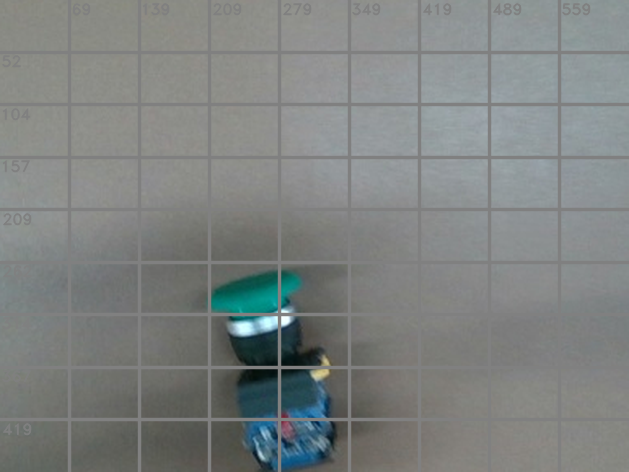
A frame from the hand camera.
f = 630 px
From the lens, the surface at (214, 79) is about 27.4 centimeters away.
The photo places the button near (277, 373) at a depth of 26.1 centimeters.
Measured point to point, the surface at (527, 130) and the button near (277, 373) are 14.6 centimeters apart.
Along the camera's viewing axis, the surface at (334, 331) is 28.0 centimeters out.
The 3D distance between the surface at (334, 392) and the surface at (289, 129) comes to 11.9 centimeters.
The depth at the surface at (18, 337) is 28.8 centimeters.
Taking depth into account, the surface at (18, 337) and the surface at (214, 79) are 14.7 centimeters apart.
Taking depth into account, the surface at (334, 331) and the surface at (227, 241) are 6.2 centimeters apart.
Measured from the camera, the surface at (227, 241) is 27.9 centimeters away.
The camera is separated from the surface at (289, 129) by 27.3 centimeters.
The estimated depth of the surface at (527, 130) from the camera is 26.8 centimeters.
